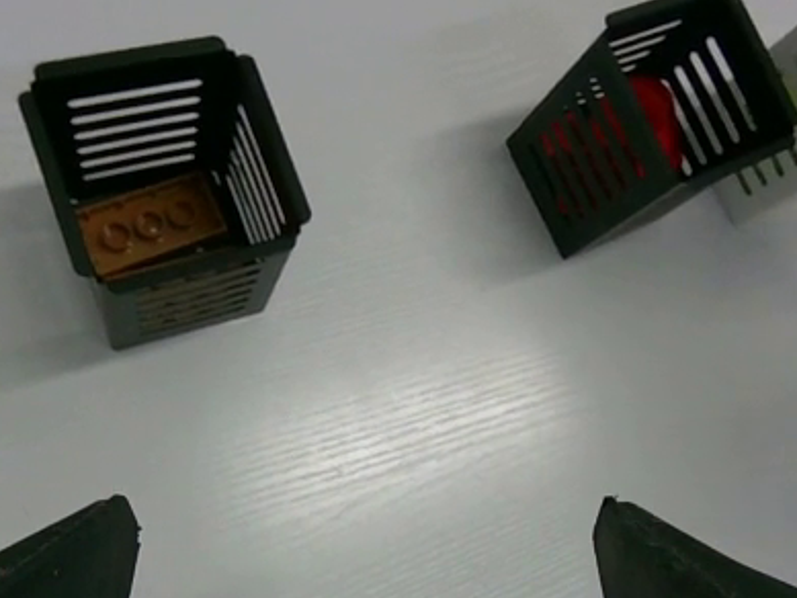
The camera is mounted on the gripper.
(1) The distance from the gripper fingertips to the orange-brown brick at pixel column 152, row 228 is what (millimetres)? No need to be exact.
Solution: 271
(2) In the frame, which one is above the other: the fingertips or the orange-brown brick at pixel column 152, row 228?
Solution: the orange-brown brick at pixel column 152, row 228
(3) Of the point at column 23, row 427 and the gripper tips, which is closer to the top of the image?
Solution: the point at column 23, row 427
